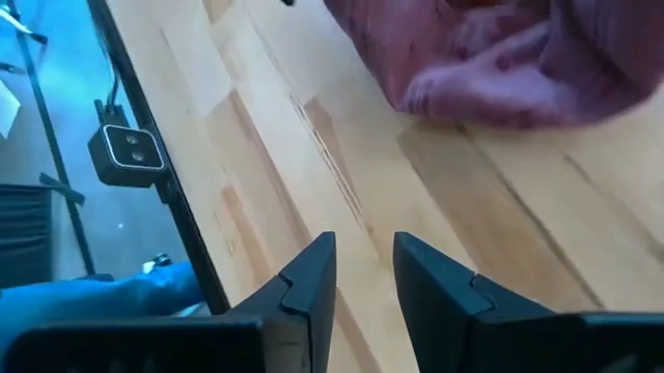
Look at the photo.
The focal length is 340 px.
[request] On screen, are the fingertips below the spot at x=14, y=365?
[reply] No.
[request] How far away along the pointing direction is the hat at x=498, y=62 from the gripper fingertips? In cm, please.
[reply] 9.8 cm ahead.
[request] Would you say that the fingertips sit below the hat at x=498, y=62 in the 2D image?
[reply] Yes.
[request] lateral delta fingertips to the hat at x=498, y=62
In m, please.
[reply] I'd say 0.076 m right.
